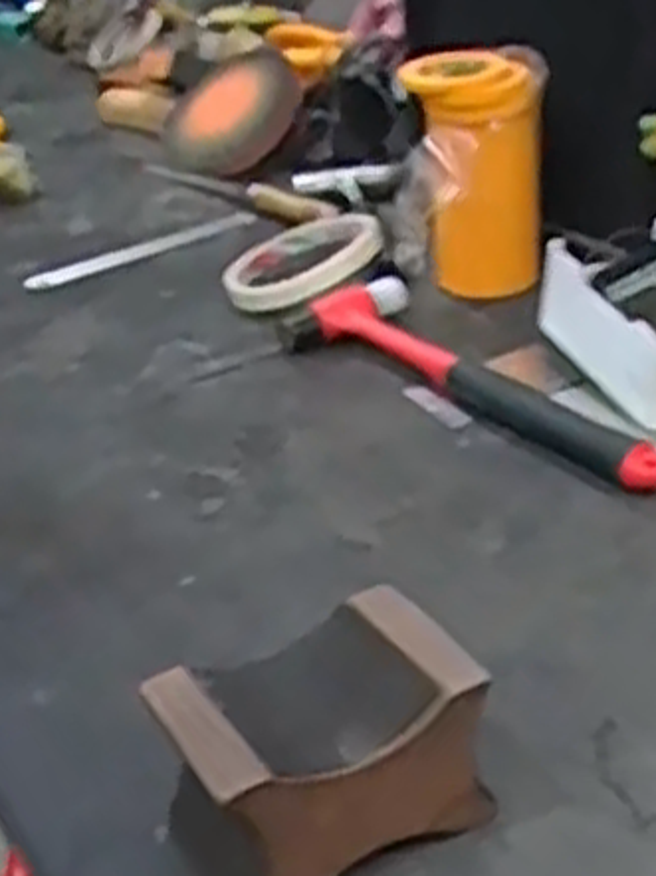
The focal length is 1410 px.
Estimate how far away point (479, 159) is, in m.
0.780
